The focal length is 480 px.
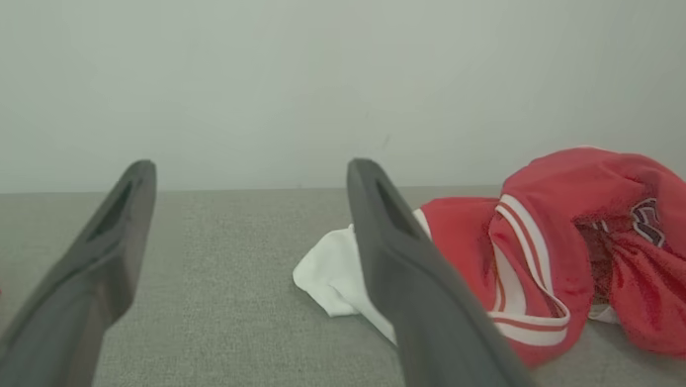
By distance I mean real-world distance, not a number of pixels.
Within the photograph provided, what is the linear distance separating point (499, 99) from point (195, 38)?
1.423 ft

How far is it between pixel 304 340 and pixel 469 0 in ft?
1.701

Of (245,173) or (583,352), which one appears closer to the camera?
(583,352)

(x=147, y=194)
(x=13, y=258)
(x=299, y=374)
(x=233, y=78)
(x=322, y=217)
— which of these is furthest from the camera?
(x=233, y=78)

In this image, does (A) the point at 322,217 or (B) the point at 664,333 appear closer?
(B) the point at 664,333

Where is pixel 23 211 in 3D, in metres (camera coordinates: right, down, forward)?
(-0.312, 0.020, 0.425)

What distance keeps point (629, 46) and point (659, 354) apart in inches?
20.98

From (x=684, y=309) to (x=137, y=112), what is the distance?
572 mm

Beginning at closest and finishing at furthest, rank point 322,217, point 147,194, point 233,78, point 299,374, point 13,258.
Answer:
point 147,194
point 299,374
point 13,258
point 322,217
point 233,78

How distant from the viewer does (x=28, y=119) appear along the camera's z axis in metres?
0.566

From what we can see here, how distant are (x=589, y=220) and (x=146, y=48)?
0.502 meters

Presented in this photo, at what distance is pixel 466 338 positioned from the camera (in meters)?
0.075

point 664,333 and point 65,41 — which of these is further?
point 65,41

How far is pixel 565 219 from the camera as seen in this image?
0.362 metres

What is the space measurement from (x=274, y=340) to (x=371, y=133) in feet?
1.428

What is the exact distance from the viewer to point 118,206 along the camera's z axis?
0.089 metres

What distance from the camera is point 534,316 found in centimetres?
32.3

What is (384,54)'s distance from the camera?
2.148 ft

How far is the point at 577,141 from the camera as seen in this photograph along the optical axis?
31.04 inches

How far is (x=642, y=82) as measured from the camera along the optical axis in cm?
77.4

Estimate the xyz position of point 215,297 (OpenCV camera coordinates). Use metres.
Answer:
(-0.090, 0.075, 0.340)

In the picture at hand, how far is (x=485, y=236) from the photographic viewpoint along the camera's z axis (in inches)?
15.84

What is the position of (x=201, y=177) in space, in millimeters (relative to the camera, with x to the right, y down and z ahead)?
(-199, -22, 663)
